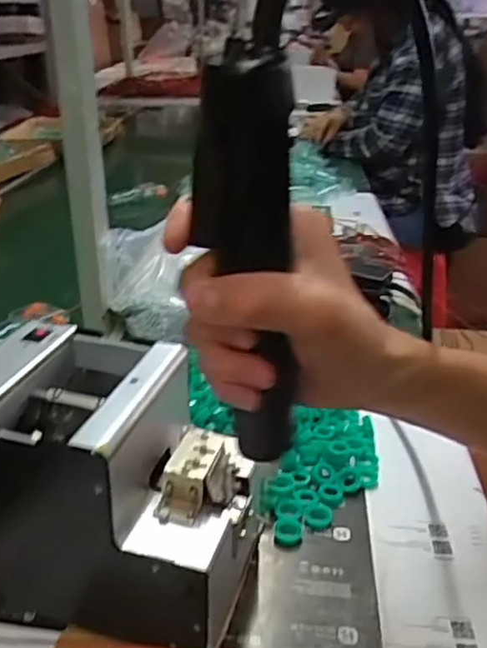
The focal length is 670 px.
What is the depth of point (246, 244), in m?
0.29
